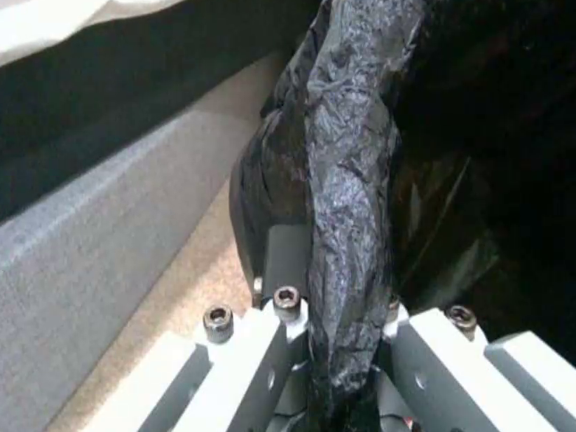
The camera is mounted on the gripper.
- For this image, determine the depth of point (60, 300).
- 0.374 m.
- Which object, point (144, 93) or point (71, 111), has more distance to the camera?
- Point (144, 93).
- the depth at point (215, 198)?
- 0.650 m.
- Quick one: point (155, 145) or point (271, 45), which is farther out from the camera?
- Point (271, 45).
- What is the true 3D distance from point (144, 93) to point (60, 300)?
- 0.202 m.
